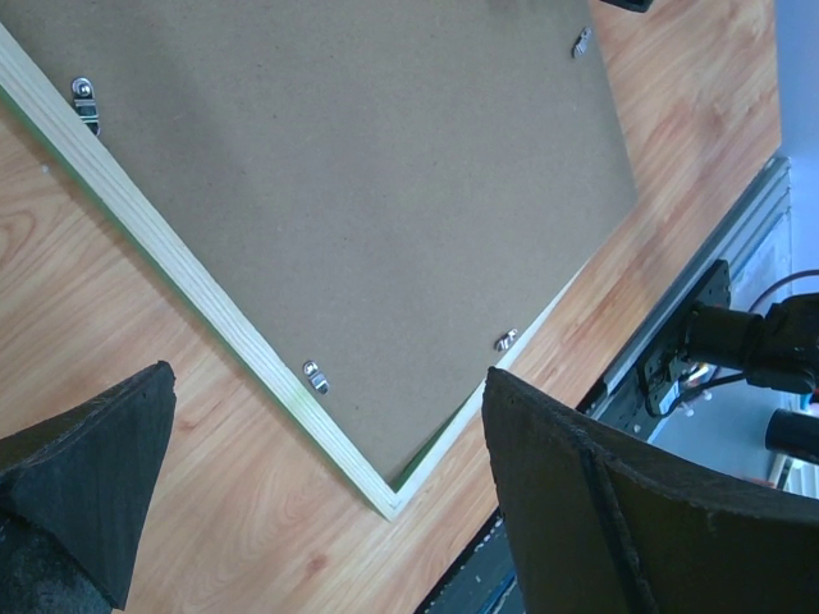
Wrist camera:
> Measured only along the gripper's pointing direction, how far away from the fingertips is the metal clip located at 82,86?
Approx. 131 millimeters.
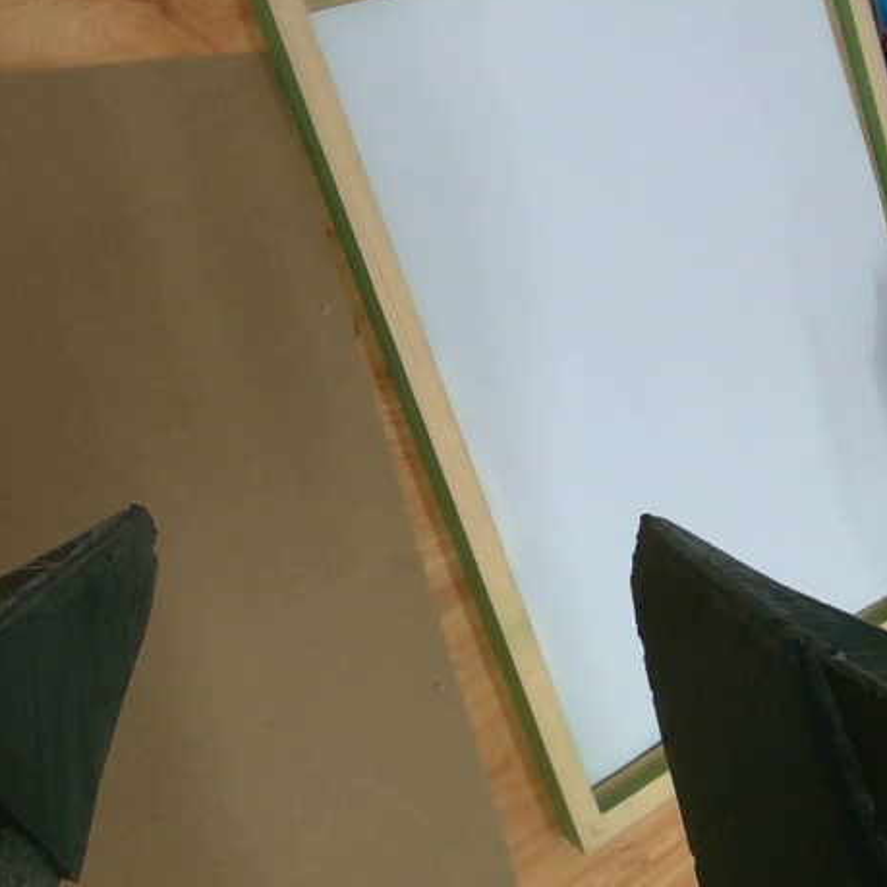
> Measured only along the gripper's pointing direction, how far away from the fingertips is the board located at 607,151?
Approx. 288 millimeters.
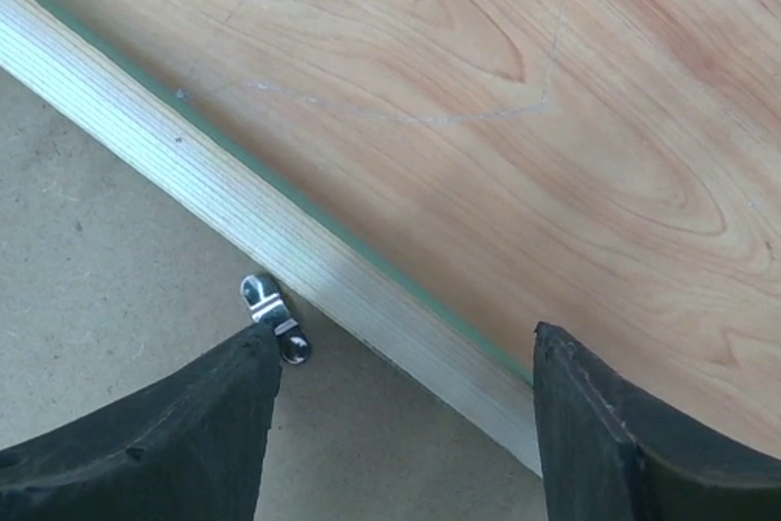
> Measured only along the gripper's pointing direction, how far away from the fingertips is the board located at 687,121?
Approx. 47 millimeters.
